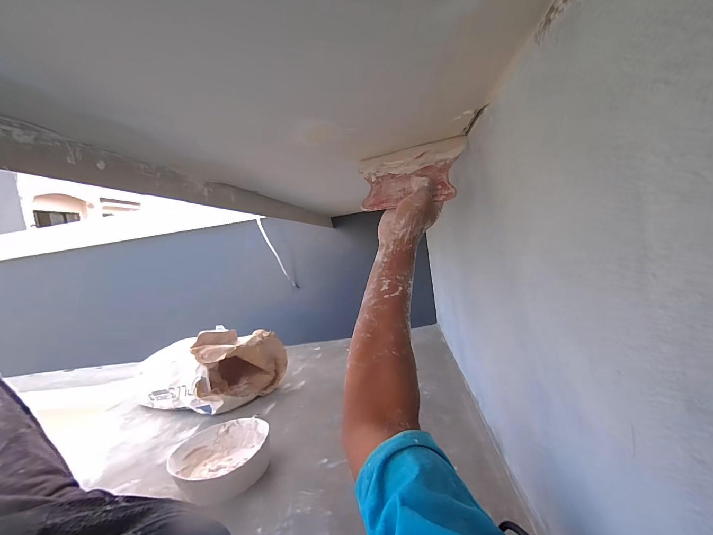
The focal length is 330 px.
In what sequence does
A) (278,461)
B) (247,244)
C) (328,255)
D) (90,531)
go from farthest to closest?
1. (247,244)
2. (328,255)
3. (278,461)
4. (90,531)

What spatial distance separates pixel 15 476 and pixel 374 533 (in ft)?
1.289

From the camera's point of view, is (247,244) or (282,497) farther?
(247,244)

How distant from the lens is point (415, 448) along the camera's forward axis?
12.42 inches

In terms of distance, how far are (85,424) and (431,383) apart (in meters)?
1.019

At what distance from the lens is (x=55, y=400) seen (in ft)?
3.835

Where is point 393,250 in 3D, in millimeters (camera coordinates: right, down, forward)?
(48, -22, 426)

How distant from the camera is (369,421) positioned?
1.192 feet

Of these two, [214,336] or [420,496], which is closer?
[420,496]

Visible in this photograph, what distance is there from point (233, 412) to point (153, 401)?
0.293 m

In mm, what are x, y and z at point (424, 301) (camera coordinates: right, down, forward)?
(303, 151, 1462)

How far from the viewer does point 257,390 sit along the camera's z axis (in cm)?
98.4

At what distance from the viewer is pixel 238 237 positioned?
167.7 cm

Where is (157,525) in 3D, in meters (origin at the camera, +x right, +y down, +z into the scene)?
(-0.166, 0.215, 0.272)

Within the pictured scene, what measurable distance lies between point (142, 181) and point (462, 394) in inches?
30.53

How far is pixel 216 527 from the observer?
309 millimetres

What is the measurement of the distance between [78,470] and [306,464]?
548 millimetres

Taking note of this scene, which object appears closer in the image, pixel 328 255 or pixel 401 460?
pixel 401 460

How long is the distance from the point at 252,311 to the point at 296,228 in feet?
1.647

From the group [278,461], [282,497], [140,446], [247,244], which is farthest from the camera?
[247,244]

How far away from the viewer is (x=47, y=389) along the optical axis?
1.289 m

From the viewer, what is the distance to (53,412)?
3.427 feet

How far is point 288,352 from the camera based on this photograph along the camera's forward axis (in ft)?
4.516
